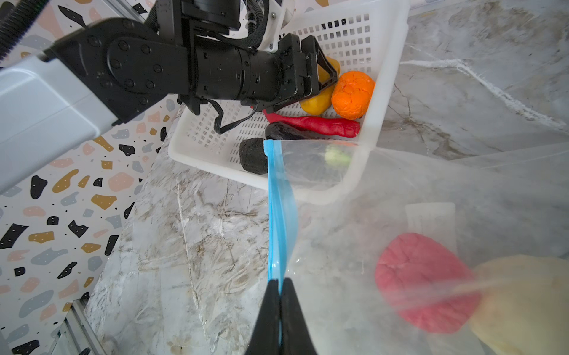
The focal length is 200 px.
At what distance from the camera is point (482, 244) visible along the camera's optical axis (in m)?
0.198

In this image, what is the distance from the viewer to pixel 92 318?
46.9 centimetres

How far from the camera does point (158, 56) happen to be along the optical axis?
0.157m

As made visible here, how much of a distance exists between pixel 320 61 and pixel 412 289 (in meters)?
0.277

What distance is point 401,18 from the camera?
21.6 centimetres

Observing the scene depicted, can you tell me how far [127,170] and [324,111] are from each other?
0.608m

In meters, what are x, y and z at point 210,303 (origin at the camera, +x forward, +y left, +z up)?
(0.326, 0.114, -0.197)

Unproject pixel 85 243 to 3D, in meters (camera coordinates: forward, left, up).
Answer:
(0.545, 0.533, -0.176)

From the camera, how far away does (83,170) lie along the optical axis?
530mm

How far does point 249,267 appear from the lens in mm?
315

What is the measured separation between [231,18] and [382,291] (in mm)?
306

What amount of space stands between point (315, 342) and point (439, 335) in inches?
5.00

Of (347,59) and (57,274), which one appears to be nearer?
(347,59)

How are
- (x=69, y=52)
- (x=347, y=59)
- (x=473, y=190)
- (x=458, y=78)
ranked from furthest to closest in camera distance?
1. (x=347, y=59)
2. (x=458, y=78)
3. (x=473, y=190)
4. (x=69, y=52)

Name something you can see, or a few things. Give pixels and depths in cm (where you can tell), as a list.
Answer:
- pink-red ball [425,282]
- clear zip-top bag [369,215]
- red chili [314,124]: 32.8 cm
- dark eggplant [286,132]: 32.4 cm

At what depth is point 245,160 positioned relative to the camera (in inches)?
13.41

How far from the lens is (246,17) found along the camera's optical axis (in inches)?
8.86

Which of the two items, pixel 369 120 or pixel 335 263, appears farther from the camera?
pixel 335 263
